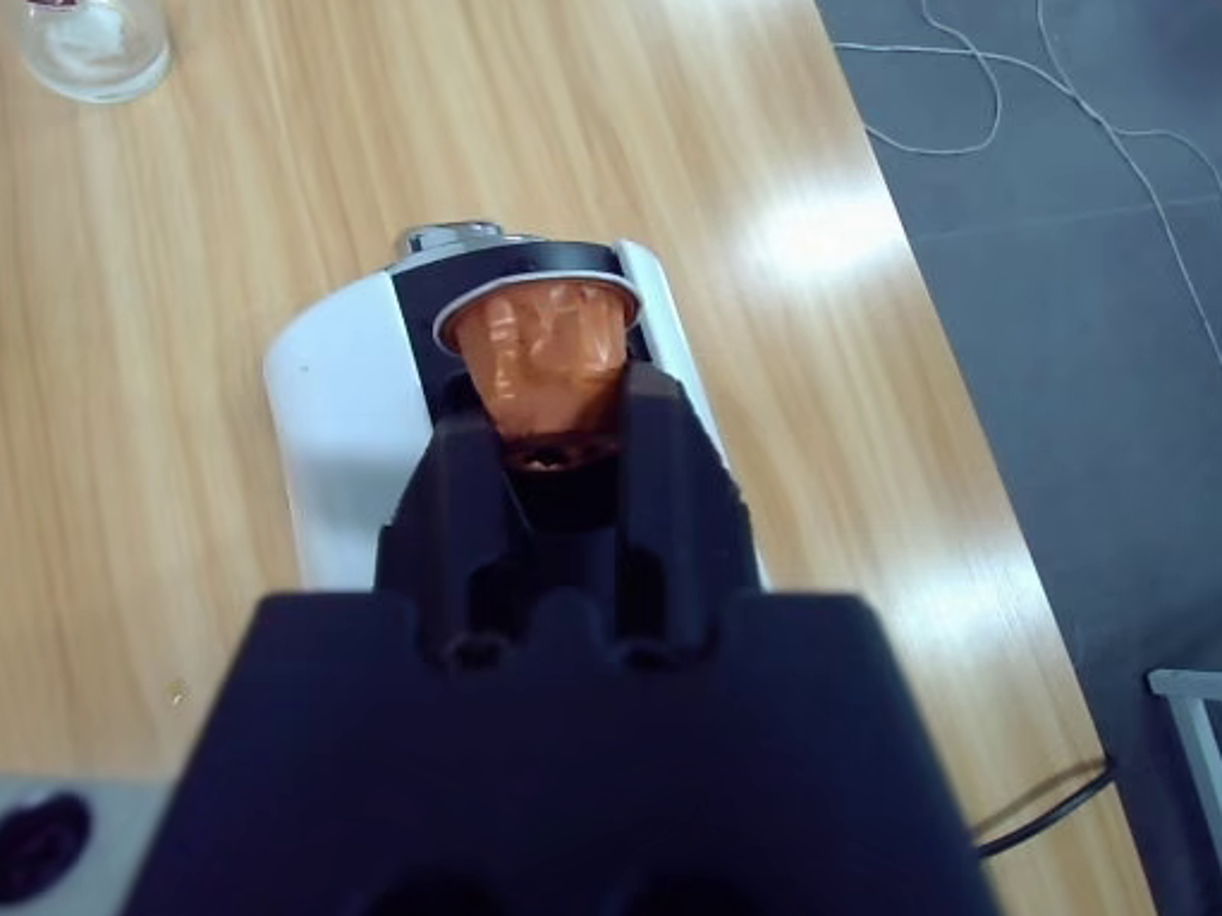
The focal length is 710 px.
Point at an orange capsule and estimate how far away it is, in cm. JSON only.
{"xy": [546, 352], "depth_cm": 10.9}
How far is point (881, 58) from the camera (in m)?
1.62
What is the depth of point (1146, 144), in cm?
186.8
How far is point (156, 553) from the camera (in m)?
0.30
